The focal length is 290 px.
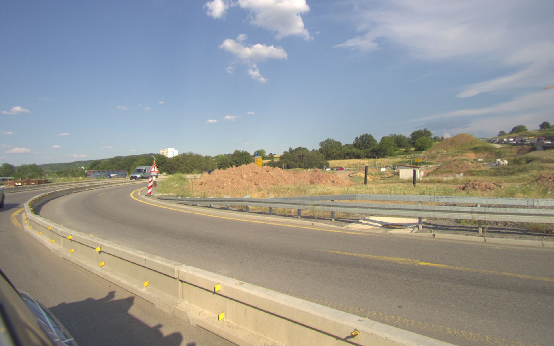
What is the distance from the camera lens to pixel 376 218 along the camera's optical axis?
989 centimetres

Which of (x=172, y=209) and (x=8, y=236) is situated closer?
(x=8, y=236)

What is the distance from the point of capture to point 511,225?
8.11 metres

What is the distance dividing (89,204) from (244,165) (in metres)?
26.9

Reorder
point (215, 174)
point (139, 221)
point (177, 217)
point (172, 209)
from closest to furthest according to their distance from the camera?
1. point (139, 221)
2. point (177, 217)
3. point (172, 209)
4. point (215, 174)

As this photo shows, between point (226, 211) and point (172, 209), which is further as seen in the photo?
point (172, 209)

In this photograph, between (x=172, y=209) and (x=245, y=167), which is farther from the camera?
(x=245, y=167)

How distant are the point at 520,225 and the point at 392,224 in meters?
3.28

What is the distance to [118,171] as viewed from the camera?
5406 cm

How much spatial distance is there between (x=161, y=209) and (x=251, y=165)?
30397 millimetres

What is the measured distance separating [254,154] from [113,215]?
57822 mm

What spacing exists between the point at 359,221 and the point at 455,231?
8.71ft

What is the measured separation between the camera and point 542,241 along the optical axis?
19.7ft

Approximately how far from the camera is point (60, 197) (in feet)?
72.4

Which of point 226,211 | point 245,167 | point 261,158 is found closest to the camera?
point 226,211

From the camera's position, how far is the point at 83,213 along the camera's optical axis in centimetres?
1262

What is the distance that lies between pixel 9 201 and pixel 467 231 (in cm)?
2516

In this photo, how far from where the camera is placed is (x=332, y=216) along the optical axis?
36.4ft

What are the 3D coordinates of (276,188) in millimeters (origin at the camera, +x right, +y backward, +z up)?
(370, -29355, -1662)

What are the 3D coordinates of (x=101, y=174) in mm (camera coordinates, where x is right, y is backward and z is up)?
(-30292, -51040, -318)

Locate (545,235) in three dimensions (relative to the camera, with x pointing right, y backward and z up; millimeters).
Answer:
(6418, -6775, -1454)

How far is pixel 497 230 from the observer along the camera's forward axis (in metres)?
7.39

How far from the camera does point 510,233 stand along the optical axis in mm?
7008
